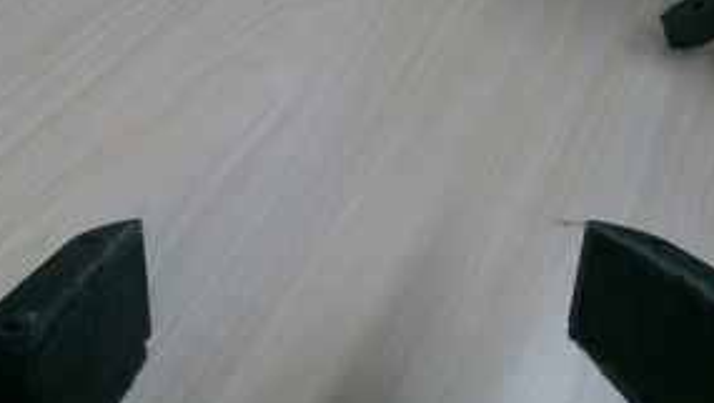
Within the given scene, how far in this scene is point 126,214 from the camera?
163 mm

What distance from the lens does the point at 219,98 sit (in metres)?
0.192

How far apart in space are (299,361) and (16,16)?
0.569 ft

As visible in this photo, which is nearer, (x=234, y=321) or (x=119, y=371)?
(x=119, y=371)

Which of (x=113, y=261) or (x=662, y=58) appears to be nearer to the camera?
(x=113, y=261)

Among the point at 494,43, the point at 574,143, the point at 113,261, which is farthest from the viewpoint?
the point at 494,43

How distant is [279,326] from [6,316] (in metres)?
0.093

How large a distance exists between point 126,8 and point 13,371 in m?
0.187

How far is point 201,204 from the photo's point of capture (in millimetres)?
168

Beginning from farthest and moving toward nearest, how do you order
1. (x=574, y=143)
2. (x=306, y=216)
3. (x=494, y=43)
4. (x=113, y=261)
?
(x=494, y=43) > (x=574, y=143) > (x=306, y=216) > (x=113, y=261)

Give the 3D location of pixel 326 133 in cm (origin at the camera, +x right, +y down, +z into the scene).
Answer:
(-1.1, -2.3, 19.0)

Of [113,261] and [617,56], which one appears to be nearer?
[113,261]

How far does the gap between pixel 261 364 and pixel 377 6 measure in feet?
0.511

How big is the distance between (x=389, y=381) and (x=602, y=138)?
0.122 meters

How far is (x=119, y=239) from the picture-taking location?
8.5cm

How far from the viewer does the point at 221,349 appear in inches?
5.71

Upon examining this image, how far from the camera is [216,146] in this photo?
18.1 centimetres

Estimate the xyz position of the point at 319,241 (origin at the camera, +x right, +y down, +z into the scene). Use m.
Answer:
(-0.012, 0.012, 0.167)

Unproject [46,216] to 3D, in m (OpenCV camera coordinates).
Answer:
(-0.095, 0.005, 0.159)

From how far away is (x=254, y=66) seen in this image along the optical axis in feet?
0.665

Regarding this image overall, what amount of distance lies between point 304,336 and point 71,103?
116 millimetres

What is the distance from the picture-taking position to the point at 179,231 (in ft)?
0.532

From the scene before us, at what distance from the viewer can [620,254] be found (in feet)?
0.293
